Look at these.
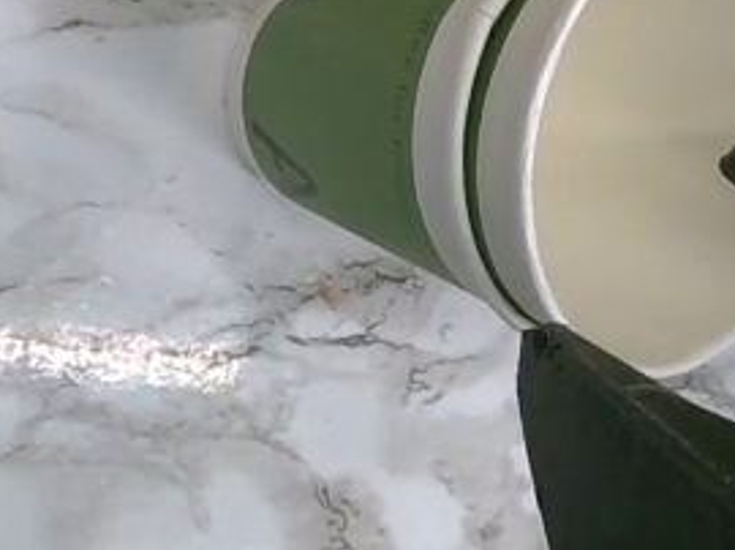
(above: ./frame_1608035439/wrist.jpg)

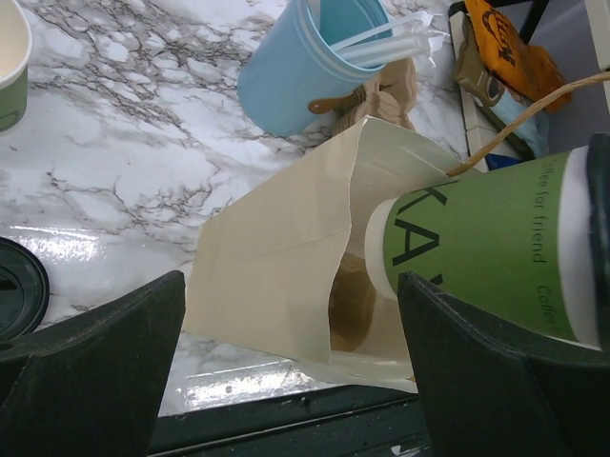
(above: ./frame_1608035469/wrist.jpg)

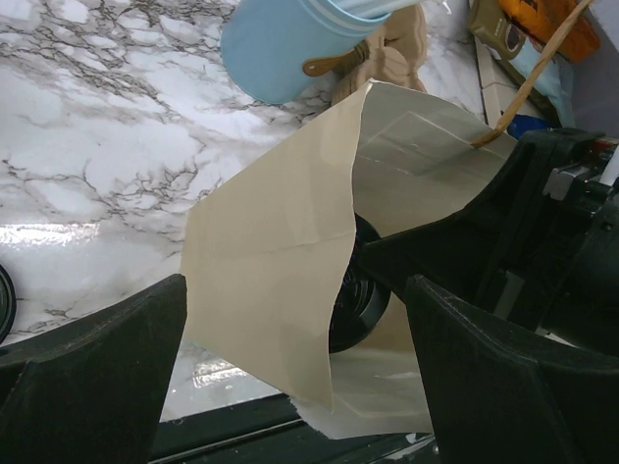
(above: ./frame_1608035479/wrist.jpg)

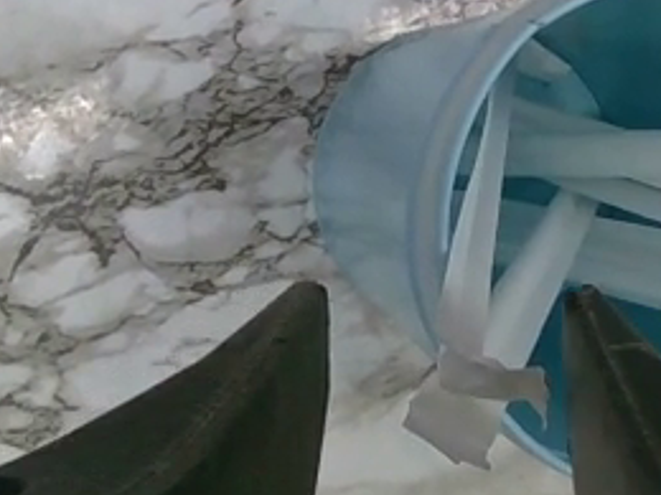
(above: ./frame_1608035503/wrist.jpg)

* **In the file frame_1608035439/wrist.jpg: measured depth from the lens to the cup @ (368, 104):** 21.7 cm
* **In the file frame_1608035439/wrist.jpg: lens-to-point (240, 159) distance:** 29.2 cm
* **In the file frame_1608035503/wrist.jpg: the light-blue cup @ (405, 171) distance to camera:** 20.3 cm
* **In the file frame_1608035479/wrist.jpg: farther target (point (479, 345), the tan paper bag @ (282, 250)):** the tan paper bag @ (282, 250)
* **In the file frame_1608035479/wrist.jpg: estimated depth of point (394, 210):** 26.1 cm
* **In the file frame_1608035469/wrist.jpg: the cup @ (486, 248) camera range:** 14.9 cm
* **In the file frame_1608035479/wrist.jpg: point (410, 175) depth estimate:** 22.5 cm
